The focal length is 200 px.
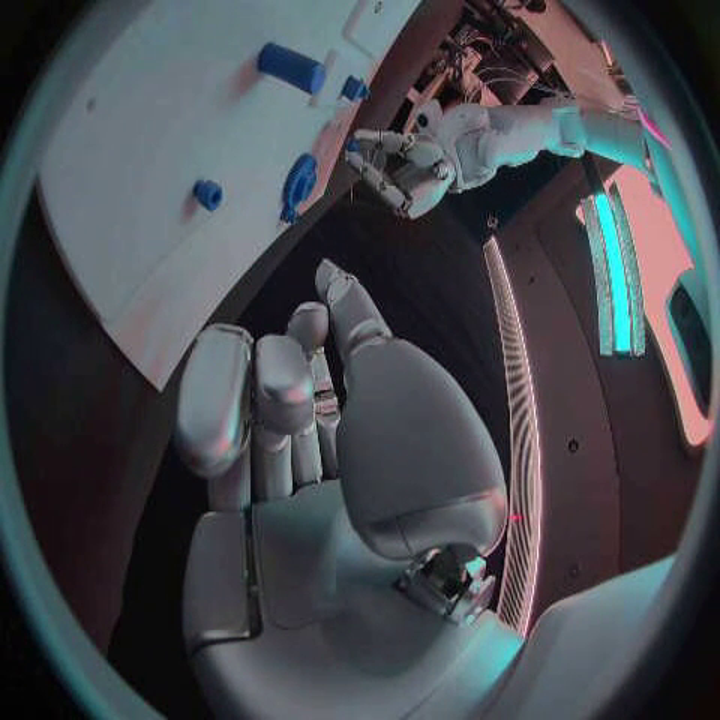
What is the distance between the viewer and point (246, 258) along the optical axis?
0.216 m

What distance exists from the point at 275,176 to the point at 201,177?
4.11 inches

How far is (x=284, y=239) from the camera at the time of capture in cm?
33.0

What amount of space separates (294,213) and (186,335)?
0.597 feet

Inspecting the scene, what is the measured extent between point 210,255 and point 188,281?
27 mm

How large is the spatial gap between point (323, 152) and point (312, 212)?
0.170 metres

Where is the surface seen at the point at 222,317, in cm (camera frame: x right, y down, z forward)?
(-18.3, -4.7, 24.2)

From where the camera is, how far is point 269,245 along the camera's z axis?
0.267 m

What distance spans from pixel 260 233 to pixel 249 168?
0.096 meters

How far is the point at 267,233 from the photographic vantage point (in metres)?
0.234

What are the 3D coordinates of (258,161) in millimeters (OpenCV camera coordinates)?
(-80, -131, 126)

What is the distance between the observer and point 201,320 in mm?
181

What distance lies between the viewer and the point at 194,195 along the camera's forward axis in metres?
0.082

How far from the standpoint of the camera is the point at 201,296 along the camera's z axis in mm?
158

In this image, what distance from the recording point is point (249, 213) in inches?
6.47

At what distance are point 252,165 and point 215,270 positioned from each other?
8.6 centimetres

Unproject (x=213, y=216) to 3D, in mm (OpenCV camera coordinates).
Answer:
(-106, -86, 115)

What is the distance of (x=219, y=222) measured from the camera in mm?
127
